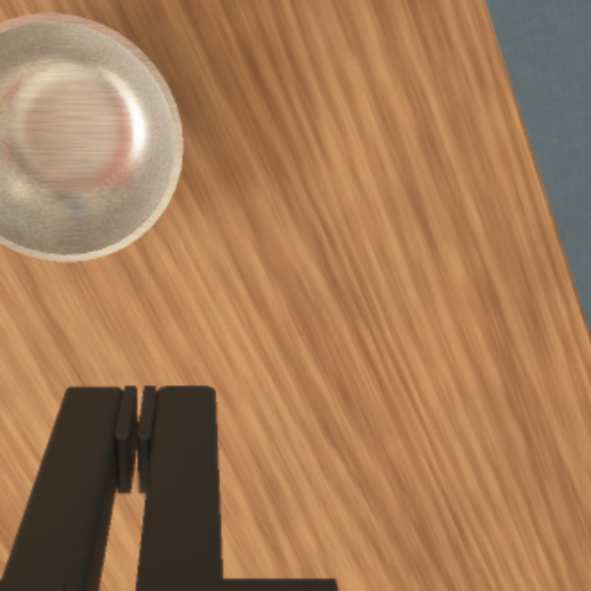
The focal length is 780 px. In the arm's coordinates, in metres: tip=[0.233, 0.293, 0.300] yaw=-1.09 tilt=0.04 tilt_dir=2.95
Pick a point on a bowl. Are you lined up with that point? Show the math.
Bowl: at (58, 136)
Going straight down, the gripper lands at: (189, 142)
Offset right in the picture ≈ -0.056 m
Offset up in the picture ≈ 0.003 m
Picture right, in the arm's axes = (cos(yaw), sin(yaw)) = (cos(-1.09), sin(-1.09)) = (0.462, -0.887)
Picture up, in the arm's axes = (-sin(yaw), cos(yaw)) = (0.887, 0.462)
Move = offset right × picture right + offset up × picture up = -0.056 × (0.462, -0.887) + 0.003 × (0.887, 0.462) = (-0.023, 0.051) m
Target = tip + move = (0.233, 0.293) + (-0.023, 0.051) = (0.210, 0.344) m
Length of the move = √((-0.023)² + 0.051²) = 0.056 m
Lined up (within 0.02 m)? 0.056 ≥ 0.02, so no
